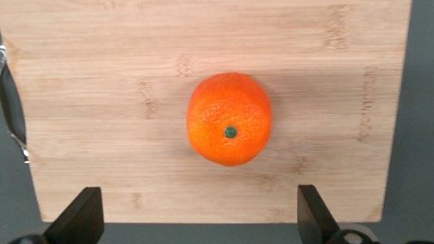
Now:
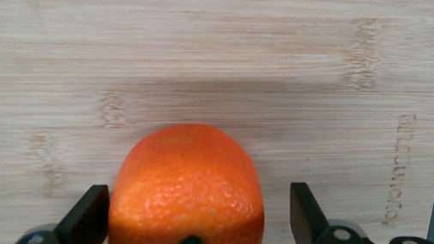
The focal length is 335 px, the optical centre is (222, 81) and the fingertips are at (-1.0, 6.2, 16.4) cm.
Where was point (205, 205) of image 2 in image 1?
[237, 109]
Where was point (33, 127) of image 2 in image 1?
[139, 76]
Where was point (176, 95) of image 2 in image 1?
[221, 56]
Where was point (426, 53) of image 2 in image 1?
[381, 25]
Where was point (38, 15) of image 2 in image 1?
[142, 12]
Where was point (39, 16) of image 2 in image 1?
[142, 13]
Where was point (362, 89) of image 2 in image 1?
[338, 50]
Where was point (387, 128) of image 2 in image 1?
[357, 75]
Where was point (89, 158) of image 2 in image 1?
[171, 95]
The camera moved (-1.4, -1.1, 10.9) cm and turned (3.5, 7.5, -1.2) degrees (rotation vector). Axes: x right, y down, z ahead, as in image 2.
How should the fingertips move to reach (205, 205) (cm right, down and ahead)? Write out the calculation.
Same point in image 1: (237, 109)
Lens distortion: small
With the camera's turn undone = (237, 109) rotated by (-3.5, -7.5, 1.2) degrees = (192, 130)
Shift in y = 130 - 205 = -75 px
Pixels from centre = 130 - 81 = 49 px
Depth = (focal length * move down - pixels from centre * move ahead) / shift = (335 * (-1.1) - 49 * 10.9) / (-75) = (-368.5 - 534.1) / (-75) = -902.6 / (-75) = 12.0 cm
Right of the camera = (x - centre x) * depth / focal length = (205 - 222) * 12.0 / 335 = -0.6 cm
Down from the camera = (y - centre y) * depth / focal length = (205 - 81) * 12.0 / 335 = 4.4 cm
From the fingertips = (right, down, depth) - fingertips = (-0.6, 4.4, 12.0) - (-1.0, 6.2, 16.4) = (0.4, -1.8, -4.4) cm
Would the fingertips close on that exact spot? no
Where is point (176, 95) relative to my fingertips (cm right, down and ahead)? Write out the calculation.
Same point in image 1: (221, 56)
Lens distortion: small
With the camera's turn undone = (221, 56) rotated by (-3.5, -7.5, 1.2) degrees = (177, 76)
Shift in y = 76 - 95 = -19 px
Pixels from centre = 76 - 81 = -5 px
Depth = (focal length * move down - pixels from centre * move ahead) / shift = (335 * (-1.1) - (-5) * 10.9) / (-19) = (-368.5 - (-54.5)) / (-19) = -314 / (-19) = 16.5 cm
Right of the camera = (x - centre x) * depth / focal length = (176 - 222) * 16.5 / 335 = -2.3 cm
Down from the camera = (y - centre y) * depth / focal length = (95 - 81) * 16.5 / 335 = 0.7 cm
From the fingertips = (right, down, depth) - fingertips = (-2.3, 0.7, 16.5) - (-1.0, 6.2, 16.4) = (-1.3, -5.5, 0.1) cm
Would the fingertips close on that exact spot? no
